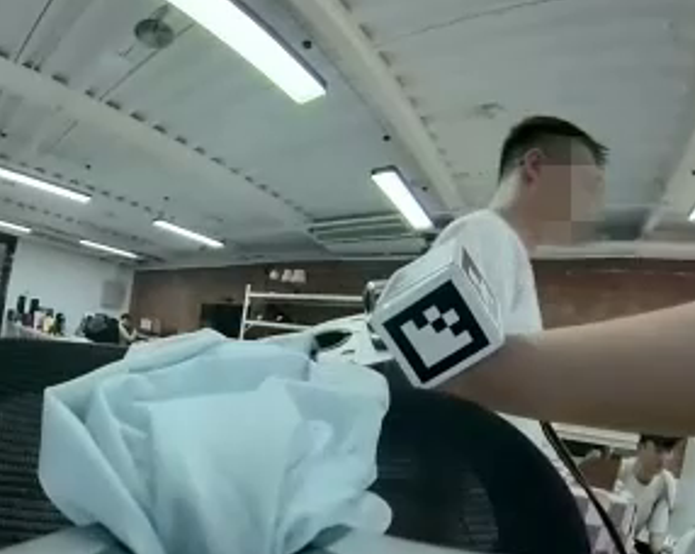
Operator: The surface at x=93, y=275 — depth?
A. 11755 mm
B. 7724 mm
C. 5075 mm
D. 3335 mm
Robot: C
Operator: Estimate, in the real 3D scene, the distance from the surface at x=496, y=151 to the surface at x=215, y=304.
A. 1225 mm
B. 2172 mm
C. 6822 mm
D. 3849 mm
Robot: D
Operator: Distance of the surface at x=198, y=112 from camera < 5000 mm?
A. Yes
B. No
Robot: A
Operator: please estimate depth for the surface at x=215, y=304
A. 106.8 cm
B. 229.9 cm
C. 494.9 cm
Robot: C
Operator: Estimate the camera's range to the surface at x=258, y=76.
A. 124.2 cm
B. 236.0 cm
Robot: B
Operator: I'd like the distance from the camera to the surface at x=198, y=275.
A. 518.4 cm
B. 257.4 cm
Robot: A
